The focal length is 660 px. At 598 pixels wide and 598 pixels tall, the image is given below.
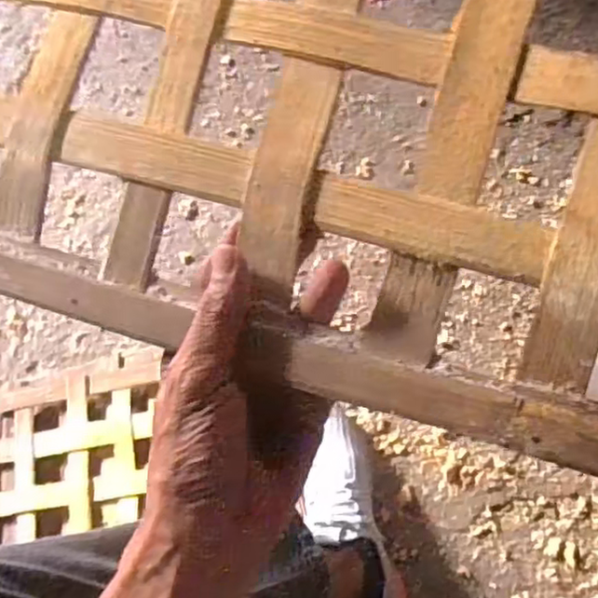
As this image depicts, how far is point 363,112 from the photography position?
1.034 feet

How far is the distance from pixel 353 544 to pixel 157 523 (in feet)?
1.41

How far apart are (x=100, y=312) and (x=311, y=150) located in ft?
0.44

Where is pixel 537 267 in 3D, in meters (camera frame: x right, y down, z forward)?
(0.105, -0.013, 0.275)

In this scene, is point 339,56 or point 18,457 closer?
point 339,56

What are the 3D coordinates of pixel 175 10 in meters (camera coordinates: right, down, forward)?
(-0.057, -0.142, 0.360)

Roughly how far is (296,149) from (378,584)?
0.55 metres

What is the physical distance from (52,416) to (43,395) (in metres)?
0.03

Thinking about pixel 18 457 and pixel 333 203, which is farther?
pixel 18 457

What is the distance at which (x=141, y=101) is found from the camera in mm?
360

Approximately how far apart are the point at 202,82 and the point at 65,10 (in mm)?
94

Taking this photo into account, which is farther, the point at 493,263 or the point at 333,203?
the point at 333,203

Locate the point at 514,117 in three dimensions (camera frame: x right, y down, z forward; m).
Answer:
(0.097, -0.079, 0.288)

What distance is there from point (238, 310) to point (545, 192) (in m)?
0.15

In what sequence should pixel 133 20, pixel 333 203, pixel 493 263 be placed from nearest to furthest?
pixel 493 263
pixel 333 203
pixel 133 20

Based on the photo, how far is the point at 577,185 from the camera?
0.891 ft

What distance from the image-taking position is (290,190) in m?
0.32

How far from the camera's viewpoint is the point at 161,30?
36.2 centimetres

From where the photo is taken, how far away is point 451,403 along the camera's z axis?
27.4 centimetres

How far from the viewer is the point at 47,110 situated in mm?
379

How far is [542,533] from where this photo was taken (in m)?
0.74

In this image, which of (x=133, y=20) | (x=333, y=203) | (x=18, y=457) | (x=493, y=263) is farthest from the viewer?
(x=18, y=457)

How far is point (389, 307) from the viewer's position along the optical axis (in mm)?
301
